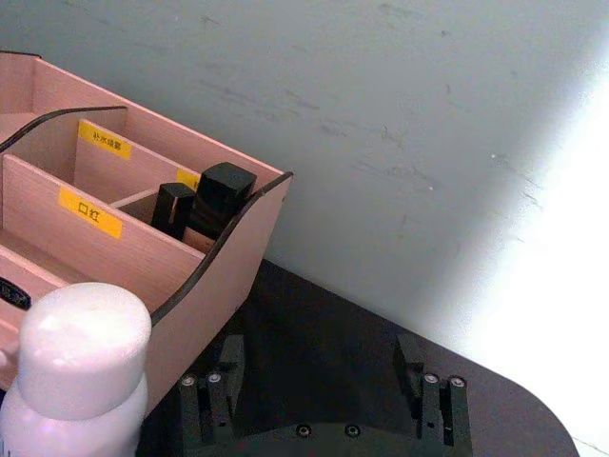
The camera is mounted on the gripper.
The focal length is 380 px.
the bottle cap at (x=85, y=338) / point (x=141, y=151) distance = 21.1 centimeters
point (x=377, y=121) / point (x=440, y=228) distance = 12.8 centimeters
point (x=457, y=315) / point (x=323, y=222) distance = 18.1 centimeters
